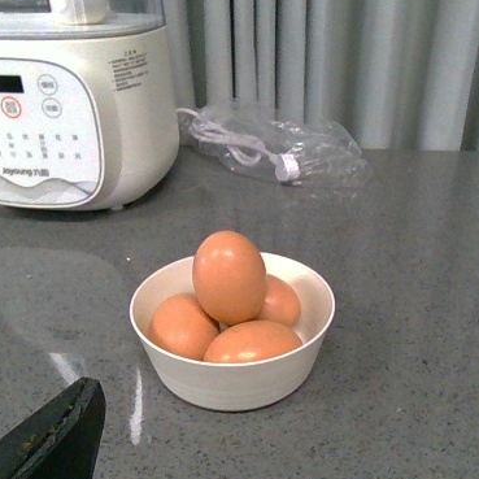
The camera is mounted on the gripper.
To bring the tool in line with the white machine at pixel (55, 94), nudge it left.
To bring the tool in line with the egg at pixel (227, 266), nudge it left.
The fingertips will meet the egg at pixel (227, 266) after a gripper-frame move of 27 millimetres left, 68 millimetres down and 172 millimetres forward.
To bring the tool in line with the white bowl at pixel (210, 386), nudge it left.
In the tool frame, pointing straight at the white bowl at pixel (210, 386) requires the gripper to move down.
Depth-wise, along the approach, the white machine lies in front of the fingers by 374 millimetres.
